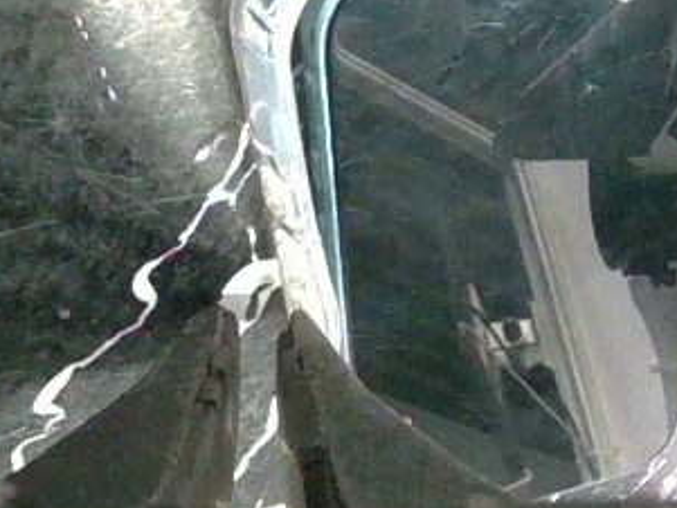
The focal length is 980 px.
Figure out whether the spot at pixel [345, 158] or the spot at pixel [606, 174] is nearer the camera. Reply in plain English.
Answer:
Pretty sure it's the spot at pixel [345, 158].
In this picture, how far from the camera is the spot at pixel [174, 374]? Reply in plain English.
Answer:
4.3 inches.
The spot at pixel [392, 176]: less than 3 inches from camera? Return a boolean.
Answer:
False
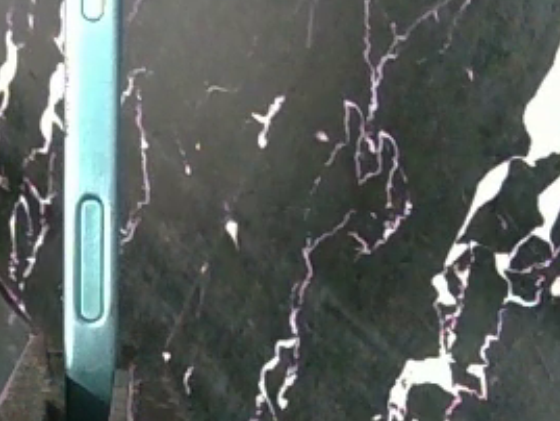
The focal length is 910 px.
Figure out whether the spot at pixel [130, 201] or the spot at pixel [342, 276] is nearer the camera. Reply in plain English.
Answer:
Pretty sure it's the spot at pixel [342, 276].
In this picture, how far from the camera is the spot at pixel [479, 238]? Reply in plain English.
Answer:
8.5 inches.
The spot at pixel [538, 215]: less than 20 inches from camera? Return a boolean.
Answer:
True
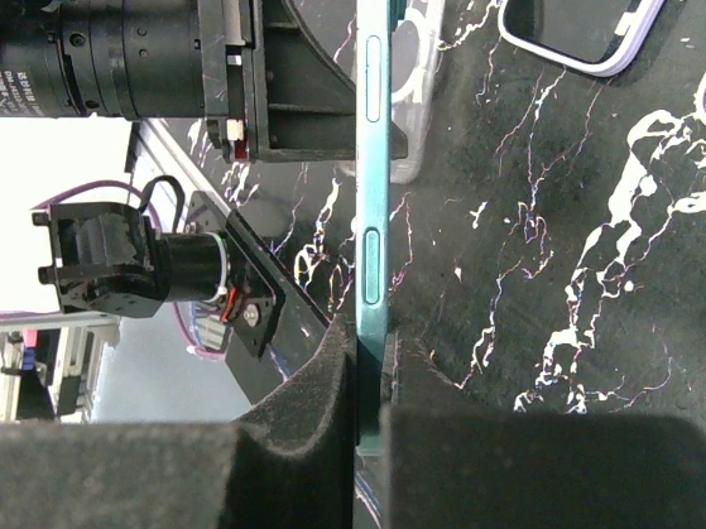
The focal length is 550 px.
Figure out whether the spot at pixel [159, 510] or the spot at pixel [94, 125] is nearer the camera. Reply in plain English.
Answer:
Pretty sure it's the spot at pixel [159, 510].
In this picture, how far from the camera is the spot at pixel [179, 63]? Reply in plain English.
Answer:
9.9 inches.
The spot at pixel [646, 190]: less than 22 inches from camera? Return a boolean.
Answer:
True
